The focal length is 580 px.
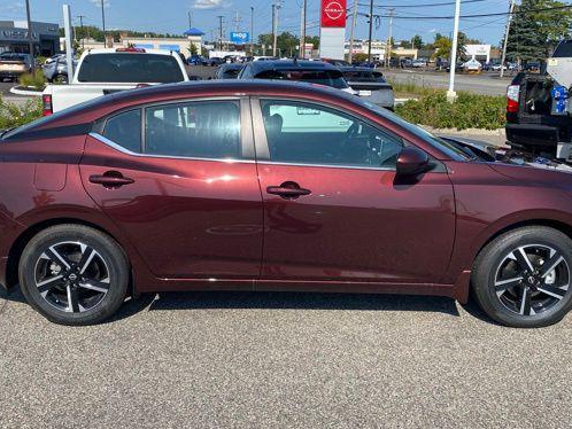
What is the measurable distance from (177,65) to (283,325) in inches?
244

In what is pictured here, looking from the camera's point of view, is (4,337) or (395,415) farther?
(4,337)

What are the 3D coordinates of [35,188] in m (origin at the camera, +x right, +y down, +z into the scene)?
(-1.61, -0.17, 3.74)

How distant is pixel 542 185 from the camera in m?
3.78

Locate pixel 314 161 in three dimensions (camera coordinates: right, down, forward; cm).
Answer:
(18, -35, 378)

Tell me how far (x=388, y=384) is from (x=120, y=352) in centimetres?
164

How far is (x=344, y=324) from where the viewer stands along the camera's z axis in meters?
4.02

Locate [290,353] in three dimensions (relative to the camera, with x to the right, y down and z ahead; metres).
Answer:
(0.02, 0.86, 3.63)

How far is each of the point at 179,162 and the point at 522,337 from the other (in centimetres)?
253

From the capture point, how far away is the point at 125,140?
3.84 m

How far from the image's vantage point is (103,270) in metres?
3.90

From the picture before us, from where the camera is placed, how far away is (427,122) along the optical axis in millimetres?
14410

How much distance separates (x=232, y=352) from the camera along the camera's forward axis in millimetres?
3629

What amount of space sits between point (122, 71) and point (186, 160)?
572 centimetres

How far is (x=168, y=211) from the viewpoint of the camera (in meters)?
3.73

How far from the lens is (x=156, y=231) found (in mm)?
3769

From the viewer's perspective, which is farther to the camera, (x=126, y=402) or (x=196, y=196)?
(x=196, y=196)

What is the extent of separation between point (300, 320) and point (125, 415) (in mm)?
1432

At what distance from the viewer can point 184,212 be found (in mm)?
3733

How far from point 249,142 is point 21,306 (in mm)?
2109

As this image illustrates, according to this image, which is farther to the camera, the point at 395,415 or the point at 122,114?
the point at 122,114
